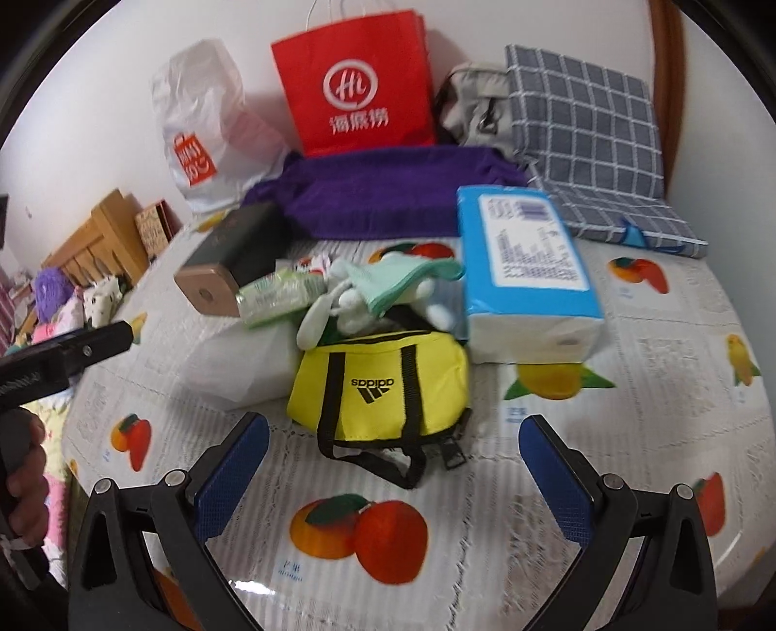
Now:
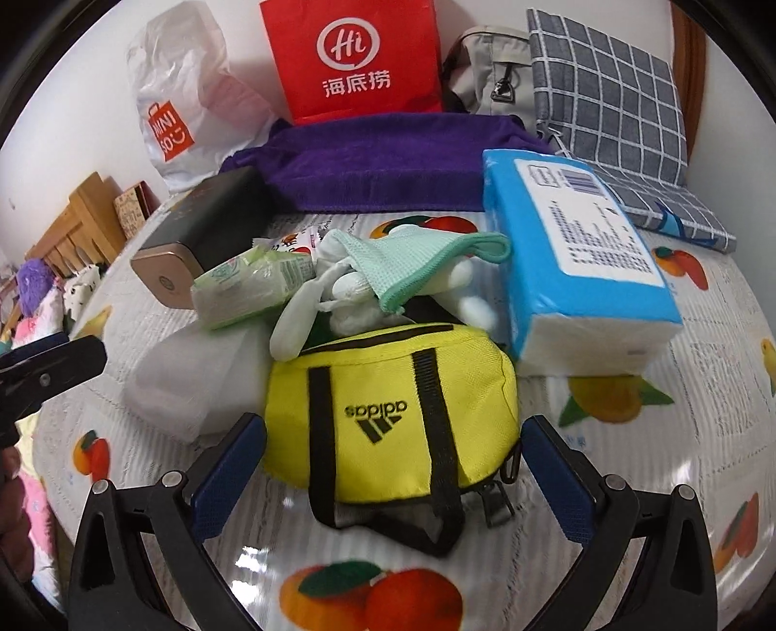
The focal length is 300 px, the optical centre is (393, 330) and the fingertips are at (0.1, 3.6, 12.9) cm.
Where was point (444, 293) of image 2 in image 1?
[415, 302]
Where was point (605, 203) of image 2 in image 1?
[550, 227]
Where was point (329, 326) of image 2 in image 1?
[337, 326]
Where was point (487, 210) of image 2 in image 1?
[461, 236]
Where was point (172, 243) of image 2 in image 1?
[212, 263]
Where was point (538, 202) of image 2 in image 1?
[488, 232]
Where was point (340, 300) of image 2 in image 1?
[344, 307]
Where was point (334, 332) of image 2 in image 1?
[340, 330]
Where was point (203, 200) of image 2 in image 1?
[235, 229]
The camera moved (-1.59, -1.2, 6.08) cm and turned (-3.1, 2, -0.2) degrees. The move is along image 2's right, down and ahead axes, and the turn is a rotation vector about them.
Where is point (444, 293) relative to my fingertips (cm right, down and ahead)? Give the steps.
Match in image 1: (415, 302)
Lens distortion: small
Corrected for the turn = (415, 302) rotated by (3.1, -2, 0.2) degrees = (405, 286)
Shift in x = 405 - 444 = -39 px
Pixels from centre = 405 - 393 = 12 px
Depth = (focal length * move right - pixels from centre * move ahead) / shift = (300 * (-1.59) - 12 * 6.08) / (-39) = (-477 - 72.96) / (-39) = -549.96 / (-39) = 14.1 cm
Right of the camera = (x - centre x) * depth / focal length = (444 - 393) * 14.1 / 300 = 2.4 cm
Down from the camera = (y - centre y) * depth / focal length = (293 - 330) * 14.1 / 300 = -1.7 cm
Offset = (right, down, depth) - fingertips = (2.4, -1.7, 14.1) - (0.1, 3.6, 12.9) = (2.3, -5.3, 1.2) cm
Between the fingers? no
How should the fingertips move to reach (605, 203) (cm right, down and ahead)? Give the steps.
Match in image 1: (550, 227)
Lens distortion: too large to triangulate
Estimated depth ~ 13.8 cm
Right of the camera ~ 13.0 cm
Down from the camera ~ -7.8 cm
Offset = (right, down, depth) - fingertips = (13.0, -7.8, 13.8) - (0.1, 3.6, 12.9) = (12.9, -11.4, 0.9) cm
Between the fingers? no
